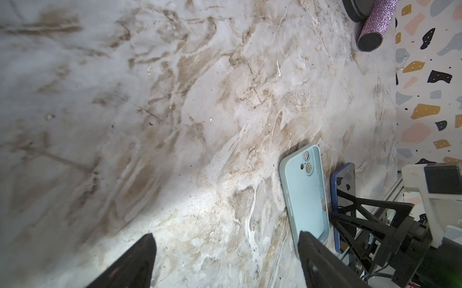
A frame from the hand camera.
Question: Is the pale teal case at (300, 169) further left than the gripper is? Answer in JSON.
Answer: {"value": false}

Question: how far forward along the tool axis is the pale teal case relative to the finger tips
I need it in cm. Answer in JSON.
Answer: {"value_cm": 13}

